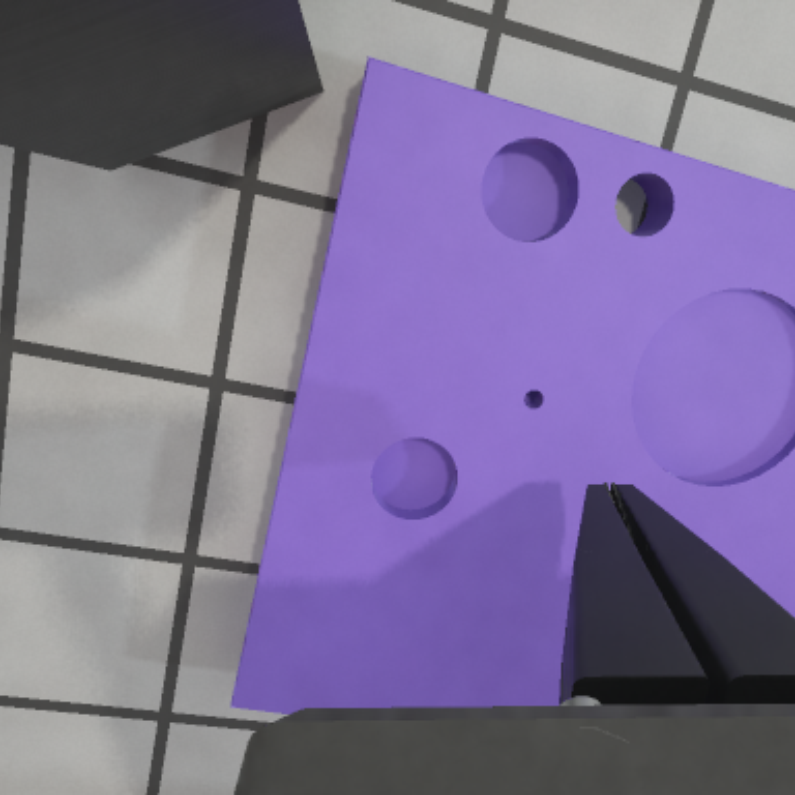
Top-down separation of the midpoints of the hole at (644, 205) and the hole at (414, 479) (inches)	3.0
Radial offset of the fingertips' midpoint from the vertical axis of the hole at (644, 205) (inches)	2.4
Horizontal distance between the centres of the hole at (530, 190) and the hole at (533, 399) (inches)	1.7
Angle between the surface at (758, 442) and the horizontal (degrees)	0
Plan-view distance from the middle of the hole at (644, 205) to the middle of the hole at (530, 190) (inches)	1.0
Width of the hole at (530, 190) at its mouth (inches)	0.8
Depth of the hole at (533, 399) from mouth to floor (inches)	0.2
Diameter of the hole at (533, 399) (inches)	0.2
